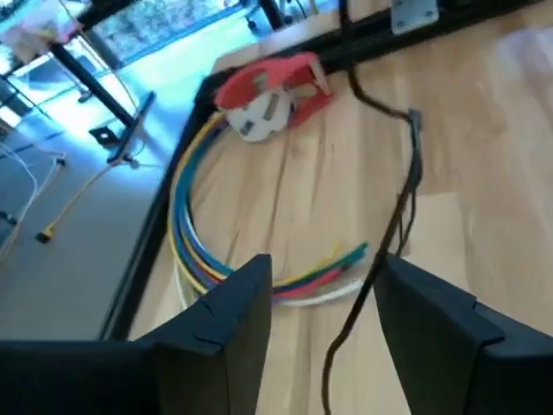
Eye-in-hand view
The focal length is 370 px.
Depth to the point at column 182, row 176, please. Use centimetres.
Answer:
46.6 cm
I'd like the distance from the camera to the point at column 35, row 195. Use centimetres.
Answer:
294.0 cm
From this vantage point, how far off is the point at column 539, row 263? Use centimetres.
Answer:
23.3 cm
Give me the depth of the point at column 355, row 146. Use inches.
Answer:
14.8 in
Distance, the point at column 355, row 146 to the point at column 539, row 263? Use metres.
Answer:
0.194 m
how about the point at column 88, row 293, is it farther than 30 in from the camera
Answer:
yes
